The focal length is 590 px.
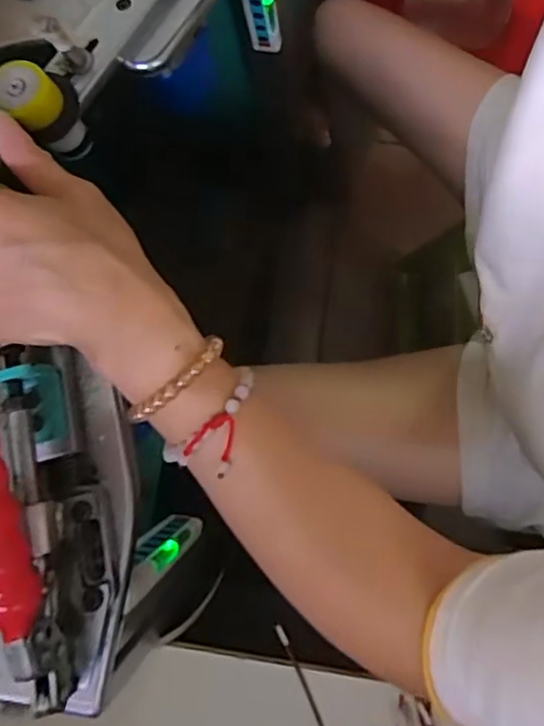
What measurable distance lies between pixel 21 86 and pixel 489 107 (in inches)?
18.41

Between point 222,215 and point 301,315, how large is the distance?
230 millimetres

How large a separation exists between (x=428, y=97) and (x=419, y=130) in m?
0.04

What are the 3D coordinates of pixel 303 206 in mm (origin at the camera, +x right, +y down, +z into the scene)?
(55, -280, 1020)

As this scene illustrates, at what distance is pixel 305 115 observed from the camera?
3.055 ft

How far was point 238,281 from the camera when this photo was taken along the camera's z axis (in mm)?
1032

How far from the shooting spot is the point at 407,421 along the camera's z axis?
0.52 meters

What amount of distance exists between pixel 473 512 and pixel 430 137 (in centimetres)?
38.9

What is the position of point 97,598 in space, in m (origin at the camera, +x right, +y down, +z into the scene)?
(-0.083, 0.108, 0.335)

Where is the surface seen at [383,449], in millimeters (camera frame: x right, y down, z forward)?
(94, 65, 522)

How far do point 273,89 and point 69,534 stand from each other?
766 mm

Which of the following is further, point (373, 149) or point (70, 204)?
point (373, 149)

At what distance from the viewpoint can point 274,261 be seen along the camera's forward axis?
1045 millimetres

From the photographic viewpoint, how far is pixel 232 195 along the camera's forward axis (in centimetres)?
98.1

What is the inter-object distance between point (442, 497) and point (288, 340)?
0.56 meters

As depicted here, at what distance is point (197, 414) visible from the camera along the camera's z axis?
301 mm

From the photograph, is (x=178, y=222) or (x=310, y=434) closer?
(x=310, y=434)

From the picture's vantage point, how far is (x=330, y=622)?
1.061 ft

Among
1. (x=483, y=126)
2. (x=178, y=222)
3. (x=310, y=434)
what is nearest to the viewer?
(x=310, y=434)

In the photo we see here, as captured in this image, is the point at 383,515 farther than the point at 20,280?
Yes

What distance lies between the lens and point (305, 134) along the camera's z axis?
37.48 inches

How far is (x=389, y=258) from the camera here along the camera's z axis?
1.08m

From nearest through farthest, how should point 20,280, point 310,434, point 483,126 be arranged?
point 20,280 < point 310,434 < point 483,126
